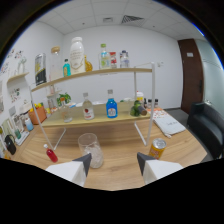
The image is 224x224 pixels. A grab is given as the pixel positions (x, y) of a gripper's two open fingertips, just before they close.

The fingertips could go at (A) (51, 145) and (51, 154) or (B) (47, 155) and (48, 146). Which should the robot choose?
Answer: B

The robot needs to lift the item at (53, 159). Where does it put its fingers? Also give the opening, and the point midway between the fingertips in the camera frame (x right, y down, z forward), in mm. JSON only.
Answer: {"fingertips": [[43, 152], [54, 150]], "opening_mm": 64, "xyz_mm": [-271, 166, 269]}

